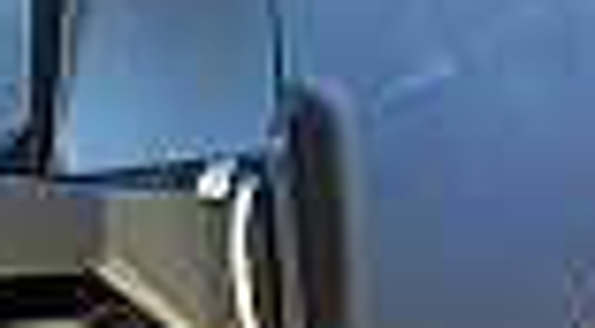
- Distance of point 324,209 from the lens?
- 40.1 centimetres
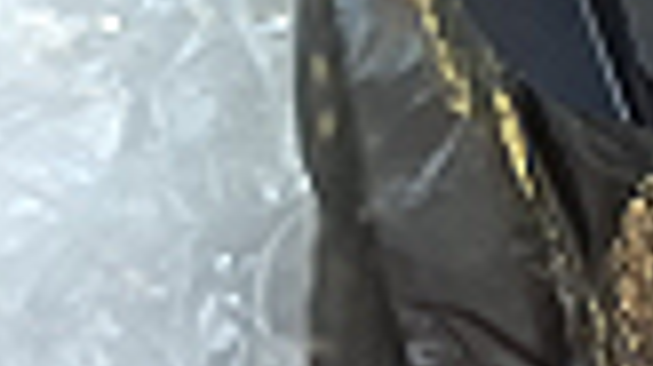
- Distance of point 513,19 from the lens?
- 49.5 centimetres
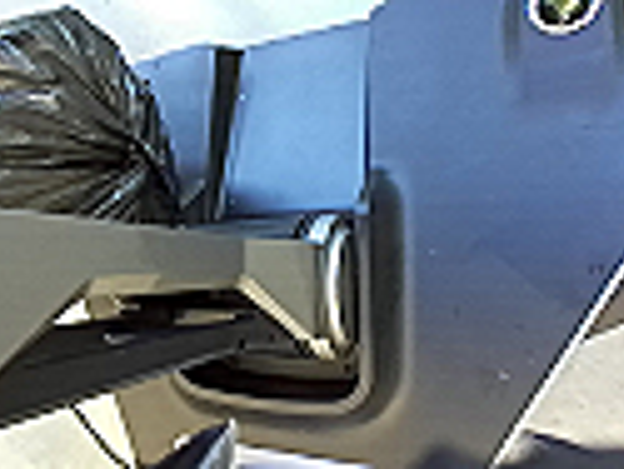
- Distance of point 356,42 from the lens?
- 47.5 centimetres
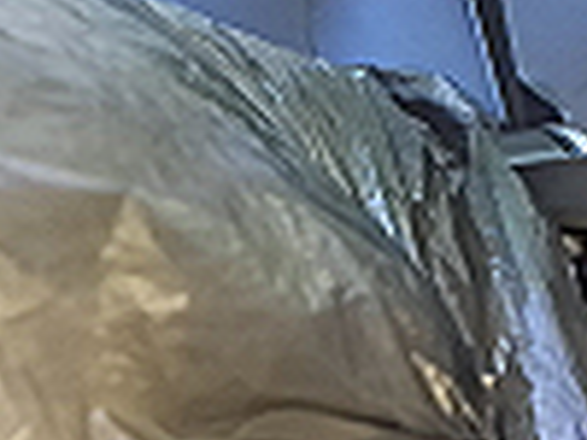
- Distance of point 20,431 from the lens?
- 12.3 centimetres
